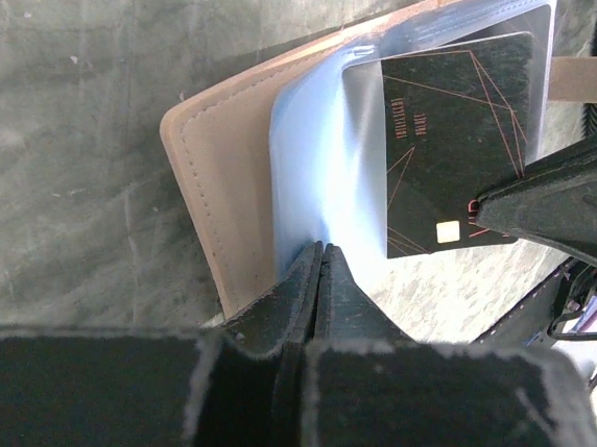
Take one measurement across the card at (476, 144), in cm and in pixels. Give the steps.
True size ≈ 4.8 cm
Opposite edges: (386, 147), (526, 143)
Size in pixels = sqrt((526 - 386)^2 + (147 - 143)^2) = 140 px
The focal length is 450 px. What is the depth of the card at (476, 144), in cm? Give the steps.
Depth = focal length * true size / size in pixels = 450 * 4.8 / 140 = 15.4 cm
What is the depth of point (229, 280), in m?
0.131
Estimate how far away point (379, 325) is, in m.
0.082
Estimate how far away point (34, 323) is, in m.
0.102
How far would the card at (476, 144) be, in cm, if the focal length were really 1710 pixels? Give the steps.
Depth = focal length * true size / size in pixels = 1710 * 4.8 / 140 = 58.6 cm
